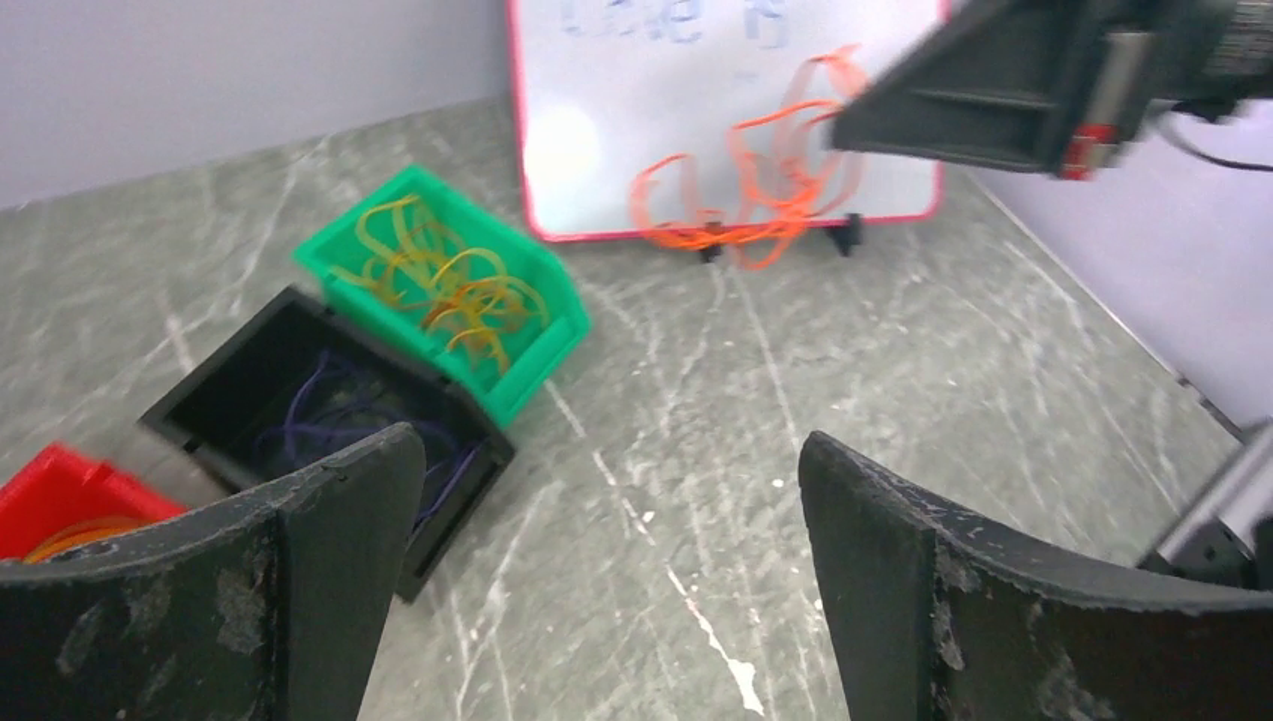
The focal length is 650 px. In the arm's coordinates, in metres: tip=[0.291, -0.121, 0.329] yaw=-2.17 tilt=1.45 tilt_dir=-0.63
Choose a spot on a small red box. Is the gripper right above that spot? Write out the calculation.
Small red box: pixel (68, 488)
Spot straight below the gripper: (518, 648)
Offset right in the image ≈ -0.256 m
Offset up in the image ≈ 0.060 m
Image right, in the arm's axes = (cos(yaw), sin(yaw)) = (cos(-2.17), sin(-2.17)) = (-0.564, -0.826)
Image up, in the arm's axes = (-sin(yaw), cos(yaw)) = (0.826, -0.564)
Move = offset right * image right + offset up * image up = -0.256 * (-0.564, -0.826) + 0.060 * (0.826, -0.564) = (0.194, 0.178) m
Goal = tip + move = (0.291, -0.121) + (0.194, 0.178) = (0.485, 0.057) m
Distance to move = sqrt(0.194^2 + 0.178^2) = 0.263 m
Lined up (within 0.02 m)? 0.263 >= 0.02, so no
